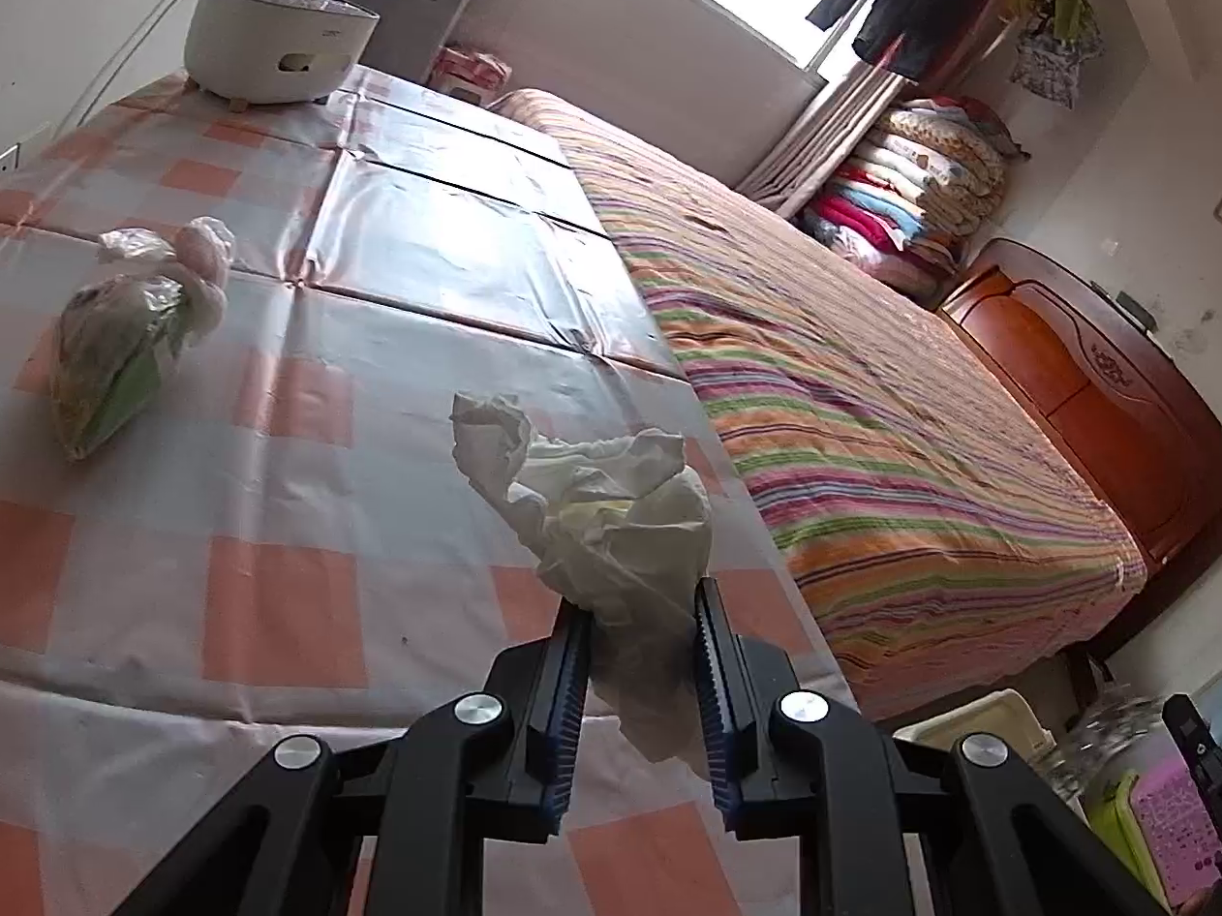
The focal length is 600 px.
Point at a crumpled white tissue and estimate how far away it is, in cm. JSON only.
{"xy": [612, 525], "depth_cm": 11.0}
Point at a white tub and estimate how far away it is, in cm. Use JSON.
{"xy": [278, 43], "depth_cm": 38.5}
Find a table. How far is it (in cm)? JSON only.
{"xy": [273, 641], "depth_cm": 15.9}
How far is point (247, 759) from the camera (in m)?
0.127
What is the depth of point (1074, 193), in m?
1.999
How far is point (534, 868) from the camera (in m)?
0.150
